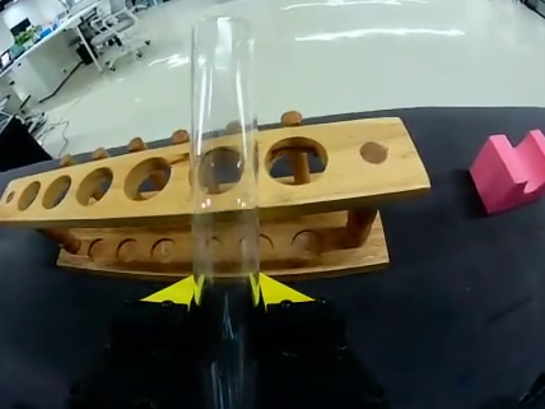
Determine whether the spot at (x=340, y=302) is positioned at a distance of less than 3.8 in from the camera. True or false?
False.
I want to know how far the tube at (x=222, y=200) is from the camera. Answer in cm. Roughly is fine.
Roughly 8 cm.
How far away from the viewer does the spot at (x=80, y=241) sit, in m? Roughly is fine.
Roughly 0.17 m.
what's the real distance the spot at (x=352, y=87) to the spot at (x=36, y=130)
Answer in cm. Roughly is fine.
Roughly 299 cm.
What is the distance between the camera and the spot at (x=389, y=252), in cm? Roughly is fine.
Roughly 15 cm.
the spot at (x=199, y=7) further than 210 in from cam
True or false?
False.
